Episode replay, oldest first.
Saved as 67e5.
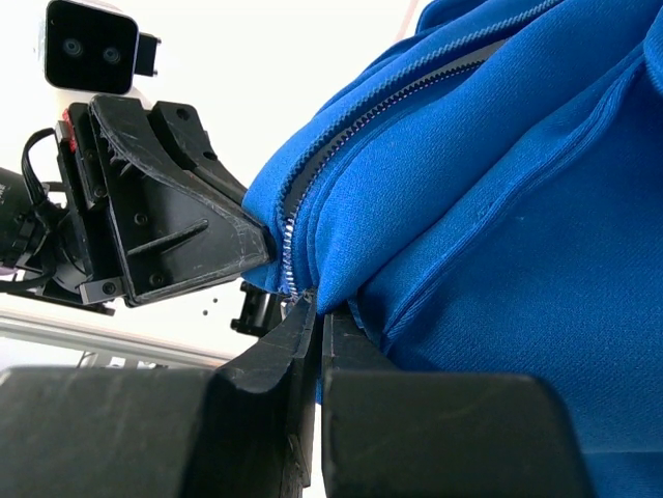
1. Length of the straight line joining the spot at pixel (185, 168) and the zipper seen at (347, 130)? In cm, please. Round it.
10
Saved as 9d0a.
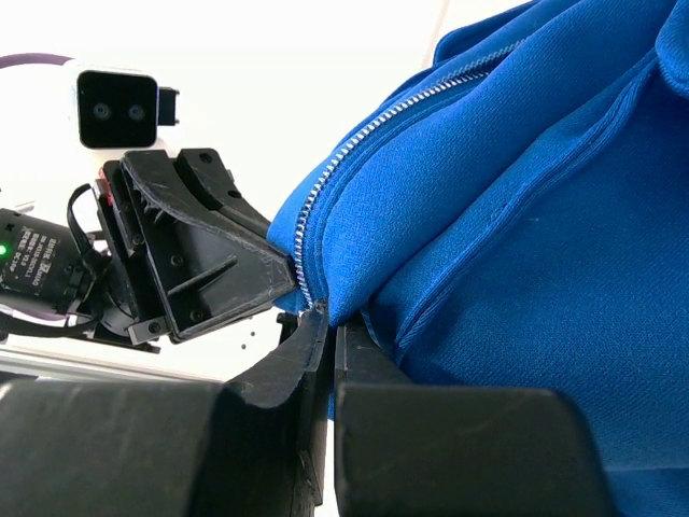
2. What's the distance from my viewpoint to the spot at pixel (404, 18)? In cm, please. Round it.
72
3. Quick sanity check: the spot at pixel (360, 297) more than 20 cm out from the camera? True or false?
false
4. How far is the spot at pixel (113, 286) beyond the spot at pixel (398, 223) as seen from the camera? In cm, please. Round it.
16
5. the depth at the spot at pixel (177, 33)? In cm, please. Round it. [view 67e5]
64
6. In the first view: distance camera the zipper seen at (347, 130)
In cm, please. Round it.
14
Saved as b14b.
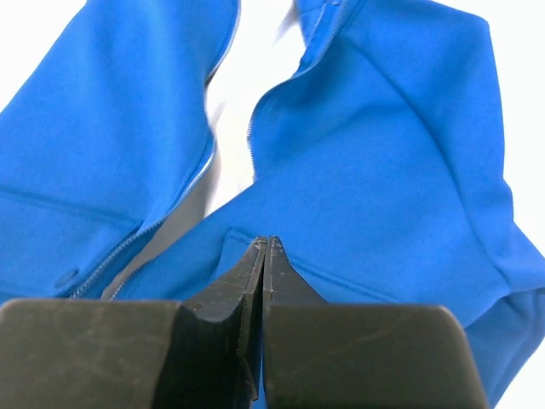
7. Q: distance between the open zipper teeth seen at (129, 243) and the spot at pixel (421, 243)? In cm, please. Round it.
23
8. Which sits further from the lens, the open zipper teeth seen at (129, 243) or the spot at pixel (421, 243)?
spot at pixel (421, 243)
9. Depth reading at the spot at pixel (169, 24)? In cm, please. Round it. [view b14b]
31
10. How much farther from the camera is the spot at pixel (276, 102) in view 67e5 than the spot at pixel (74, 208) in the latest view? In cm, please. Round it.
46
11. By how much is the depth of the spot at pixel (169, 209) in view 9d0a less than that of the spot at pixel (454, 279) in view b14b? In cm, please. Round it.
7
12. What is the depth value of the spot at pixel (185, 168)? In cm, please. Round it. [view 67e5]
20
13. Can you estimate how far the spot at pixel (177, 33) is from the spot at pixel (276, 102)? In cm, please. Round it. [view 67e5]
18
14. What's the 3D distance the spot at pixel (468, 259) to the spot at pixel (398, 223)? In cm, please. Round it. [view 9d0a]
2
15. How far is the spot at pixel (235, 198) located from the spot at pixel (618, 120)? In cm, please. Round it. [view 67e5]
14
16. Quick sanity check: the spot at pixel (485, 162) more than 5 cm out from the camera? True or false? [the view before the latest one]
true
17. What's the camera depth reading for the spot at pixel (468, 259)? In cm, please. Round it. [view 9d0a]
11
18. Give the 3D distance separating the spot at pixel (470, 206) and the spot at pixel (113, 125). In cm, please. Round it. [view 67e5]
16
